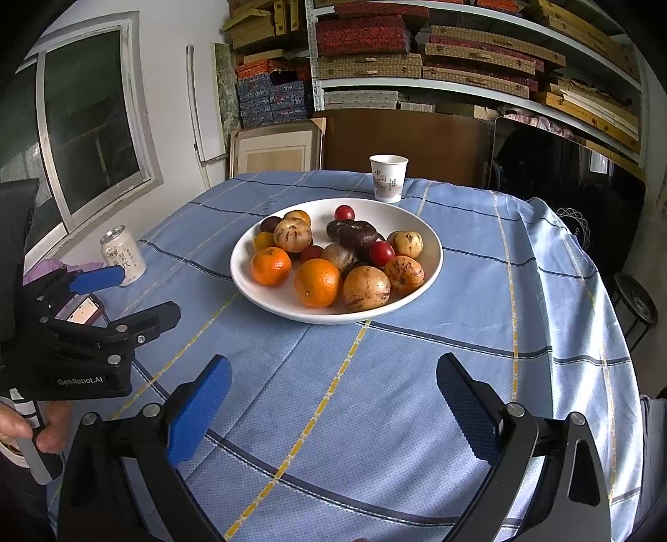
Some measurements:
true distance the point at <243, 490> to the point at <322, 441>: 7cm
the point at <160, 126> depth value: 96cm
estimated depth of the point at <203, 461>: 15cm
the point at <430, 190> depth (from camera): 49cm
the point at <500, 344> distance from viewpoint: 21cm
camera distance difference the point at <258, 374> vs the point at <322, 441>: 5cm
